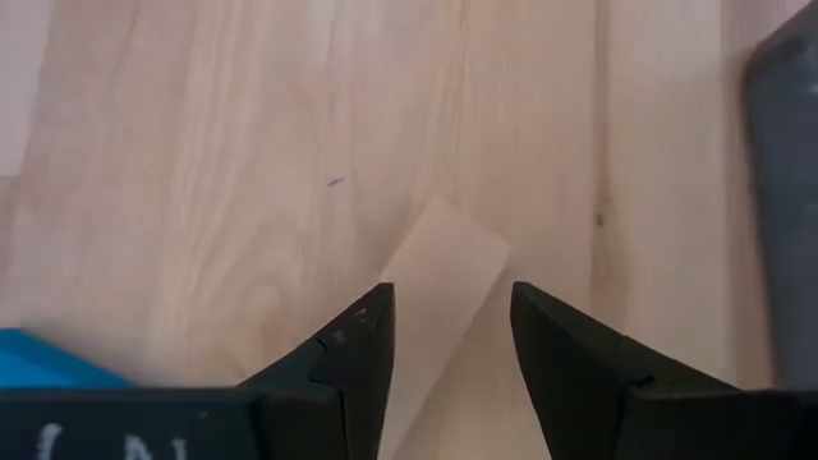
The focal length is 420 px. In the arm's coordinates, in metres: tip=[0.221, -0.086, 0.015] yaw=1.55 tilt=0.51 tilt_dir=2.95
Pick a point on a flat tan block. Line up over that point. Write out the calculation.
Flat tan block: pixel (441, 256)
Going straight down, the gripper lands at: (439, 304)
Error right in the image ~ 0.001 m
Error up in the image ~ 0.015 m
Image right, in the arm's axes = (cos(yaw), sin(yaw)) = (cos(1.55), sin(1.55)) = (0.021, 1.000)
Image up, in the arm's axes = (-sin(yaw), cos(yaw)) = (-1.000, 0.021)
Move = error right * image right + error up * image up = 0.001 * (0.021, 1.000) + 0.015 * (-1.000, 0.021) = (-0.015, 0.001) m
Goal = tip + move = (0.221, -0.086) + (-0.015, 0.001) = (0.206, -0.085) m
Length of the move = sqrt((-0.015)**2 + 0.001**2) = 0.015 m
Lined up before moving (within 0.02 m)? 0.015 < 0.02, so yes
